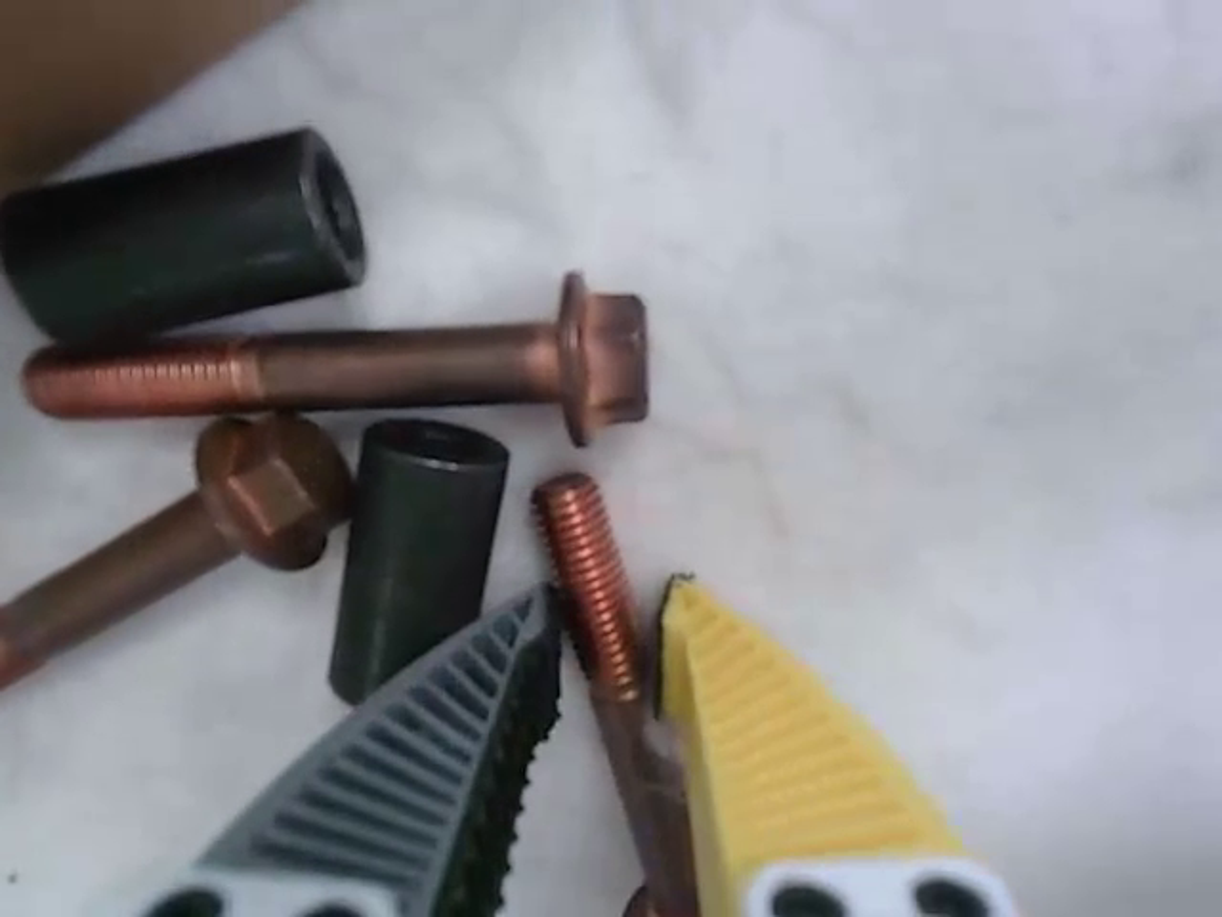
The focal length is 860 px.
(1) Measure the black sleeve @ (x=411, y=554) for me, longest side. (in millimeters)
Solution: It measures roughly 30mm.
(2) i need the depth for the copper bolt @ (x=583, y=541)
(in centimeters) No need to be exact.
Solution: The camera is 11cm from the copper bolt @ (x=583, y=541).
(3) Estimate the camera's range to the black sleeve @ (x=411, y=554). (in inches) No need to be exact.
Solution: That's 4in.
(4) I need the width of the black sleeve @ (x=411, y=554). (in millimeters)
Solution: I'd say 17mm.
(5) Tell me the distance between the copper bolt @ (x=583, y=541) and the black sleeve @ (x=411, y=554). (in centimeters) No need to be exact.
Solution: Approximately 2cm.
